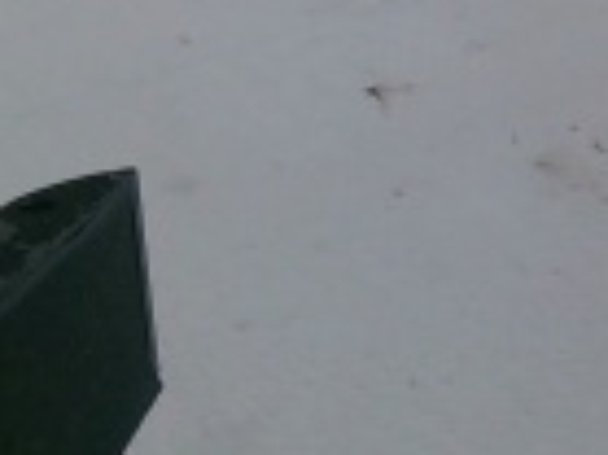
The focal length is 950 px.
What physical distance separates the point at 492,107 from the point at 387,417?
0.353 feet

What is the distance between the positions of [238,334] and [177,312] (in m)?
0.013

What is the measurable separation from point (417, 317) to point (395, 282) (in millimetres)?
11

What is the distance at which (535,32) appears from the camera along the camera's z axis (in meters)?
0.276

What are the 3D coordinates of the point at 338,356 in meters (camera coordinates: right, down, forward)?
(0.007, 0.024, 0.176)

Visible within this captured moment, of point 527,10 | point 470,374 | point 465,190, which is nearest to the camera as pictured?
point 470,374

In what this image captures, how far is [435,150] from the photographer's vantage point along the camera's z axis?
0.748 ft

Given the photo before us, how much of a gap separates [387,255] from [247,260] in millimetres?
29

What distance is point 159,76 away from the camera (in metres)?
0.254

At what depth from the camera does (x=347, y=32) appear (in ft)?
0.900

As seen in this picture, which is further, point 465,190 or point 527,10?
point 527,10

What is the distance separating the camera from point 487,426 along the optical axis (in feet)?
0.532

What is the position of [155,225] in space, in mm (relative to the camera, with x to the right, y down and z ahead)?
(-30, 0, 206)

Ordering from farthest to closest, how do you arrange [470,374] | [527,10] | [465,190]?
[527,10] → [465,190] → [470,374]

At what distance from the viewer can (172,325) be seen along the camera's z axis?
0.599 feet

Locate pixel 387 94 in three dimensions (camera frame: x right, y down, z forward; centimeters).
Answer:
(2.2, -3.5, 24.8)

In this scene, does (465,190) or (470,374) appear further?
(465,190)

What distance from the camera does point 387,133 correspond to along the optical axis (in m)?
0.234

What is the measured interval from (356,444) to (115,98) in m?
0.123

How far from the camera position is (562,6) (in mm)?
290

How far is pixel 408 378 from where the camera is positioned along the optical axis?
0.561 feet

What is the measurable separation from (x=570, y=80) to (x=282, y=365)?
129 millimetres
